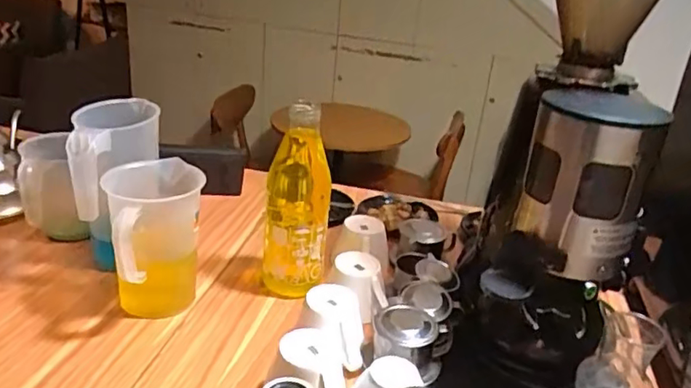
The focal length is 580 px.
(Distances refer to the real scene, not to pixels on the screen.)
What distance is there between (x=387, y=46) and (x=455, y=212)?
4.118 feet

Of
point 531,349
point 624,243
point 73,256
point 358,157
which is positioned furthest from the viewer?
point 358,157

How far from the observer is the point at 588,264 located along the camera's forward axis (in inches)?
22.50

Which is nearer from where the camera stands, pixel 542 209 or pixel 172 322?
pixel 542 209

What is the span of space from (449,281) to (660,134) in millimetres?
333

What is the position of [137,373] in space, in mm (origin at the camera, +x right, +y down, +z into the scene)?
(-223, 193, 622)

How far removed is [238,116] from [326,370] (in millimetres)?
2024

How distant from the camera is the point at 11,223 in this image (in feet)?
2.865

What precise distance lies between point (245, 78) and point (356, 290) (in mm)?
2249

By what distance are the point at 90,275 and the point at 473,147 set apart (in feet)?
6.336

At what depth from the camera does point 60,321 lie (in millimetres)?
702

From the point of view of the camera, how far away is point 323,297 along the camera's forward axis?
2.219 feet

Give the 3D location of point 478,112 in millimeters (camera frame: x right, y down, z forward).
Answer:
(539, -332, 2354)

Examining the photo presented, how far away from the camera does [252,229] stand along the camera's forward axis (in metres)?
0.919

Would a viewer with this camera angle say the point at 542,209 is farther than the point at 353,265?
No

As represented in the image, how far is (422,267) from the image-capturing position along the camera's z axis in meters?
0.782

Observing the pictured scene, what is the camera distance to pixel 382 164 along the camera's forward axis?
2352 millimetres

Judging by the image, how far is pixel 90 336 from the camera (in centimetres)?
67.9

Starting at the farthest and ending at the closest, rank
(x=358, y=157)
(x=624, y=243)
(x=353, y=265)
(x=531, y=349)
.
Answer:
(x=358, y=157) > (x=353, y=265) > (x=531, y=349) > (x=624, y=243)

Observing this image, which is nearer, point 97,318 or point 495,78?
point 97,318

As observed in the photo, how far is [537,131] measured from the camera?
0.578 meters

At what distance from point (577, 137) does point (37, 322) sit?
632 mm

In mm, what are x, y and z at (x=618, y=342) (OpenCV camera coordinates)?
(279, 152, 592)
